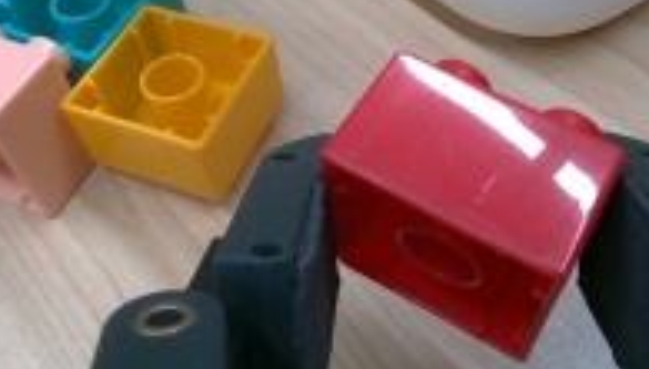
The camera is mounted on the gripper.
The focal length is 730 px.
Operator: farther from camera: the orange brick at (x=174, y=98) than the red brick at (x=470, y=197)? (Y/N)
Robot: Y.
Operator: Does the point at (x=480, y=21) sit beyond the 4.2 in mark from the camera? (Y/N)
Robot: Y.
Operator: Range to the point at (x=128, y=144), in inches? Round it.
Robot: 6 in.
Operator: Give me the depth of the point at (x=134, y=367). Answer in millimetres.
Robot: 63 mm.
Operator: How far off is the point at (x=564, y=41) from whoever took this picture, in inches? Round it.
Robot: 7 in.
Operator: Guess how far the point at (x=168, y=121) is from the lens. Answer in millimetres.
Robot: 149 mm.
